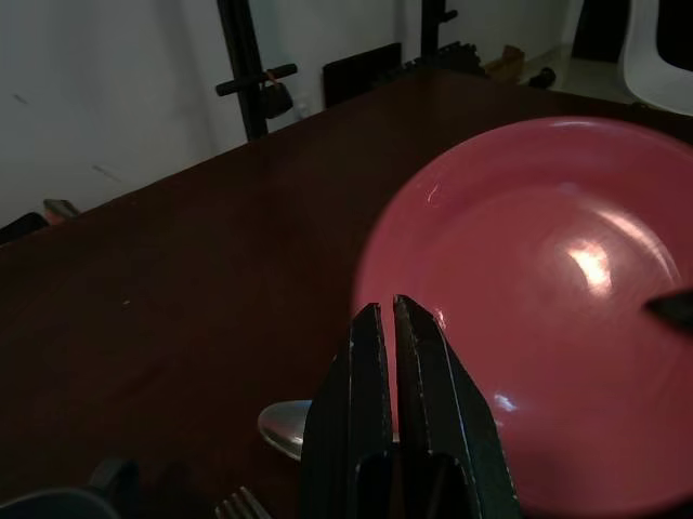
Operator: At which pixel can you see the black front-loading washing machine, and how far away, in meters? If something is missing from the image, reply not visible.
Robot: not visible
